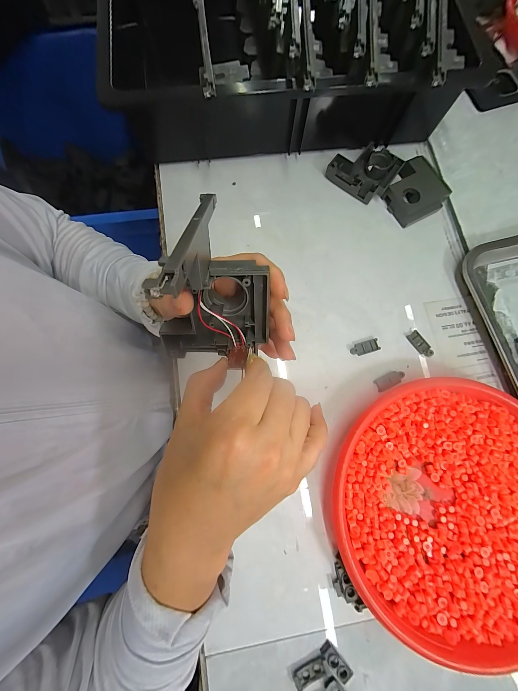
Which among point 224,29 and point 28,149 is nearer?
point 224,29

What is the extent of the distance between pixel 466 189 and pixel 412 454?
0.376m

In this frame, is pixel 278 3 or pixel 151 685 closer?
pixel 151 685

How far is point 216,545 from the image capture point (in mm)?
136

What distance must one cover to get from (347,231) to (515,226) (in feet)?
0.778

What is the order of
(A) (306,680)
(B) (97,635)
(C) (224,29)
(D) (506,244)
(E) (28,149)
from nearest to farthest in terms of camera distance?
1. (B) (97,635)
2. (A) (306,680)
3. (D) (506,244)
4. (C) (224,29)
5. (E) (28,149)

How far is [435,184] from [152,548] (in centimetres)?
47.0

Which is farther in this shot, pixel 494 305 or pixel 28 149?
pixel 28 149

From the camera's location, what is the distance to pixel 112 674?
16.2 centimetres

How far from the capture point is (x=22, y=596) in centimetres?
14.0

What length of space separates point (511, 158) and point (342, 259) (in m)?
0.311

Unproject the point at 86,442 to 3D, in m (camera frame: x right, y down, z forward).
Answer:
(-0.123, 0.069, 0.179)

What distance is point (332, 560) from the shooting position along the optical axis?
0.263 m

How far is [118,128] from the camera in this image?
68.3cm

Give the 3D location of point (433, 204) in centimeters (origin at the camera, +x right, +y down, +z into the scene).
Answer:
(23.4, -18.9, 33.8)

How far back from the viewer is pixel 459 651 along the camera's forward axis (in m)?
0.229

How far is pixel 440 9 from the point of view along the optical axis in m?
0.280

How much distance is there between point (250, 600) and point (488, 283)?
0.474 metres

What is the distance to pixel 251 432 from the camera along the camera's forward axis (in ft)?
0.403

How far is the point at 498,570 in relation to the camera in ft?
0.811

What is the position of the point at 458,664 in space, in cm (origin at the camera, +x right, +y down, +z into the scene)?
(17.6, 28.2, 22.3)

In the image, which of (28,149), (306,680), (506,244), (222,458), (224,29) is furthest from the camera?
(28,149)

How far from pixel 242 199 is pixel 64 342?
290 millimetres
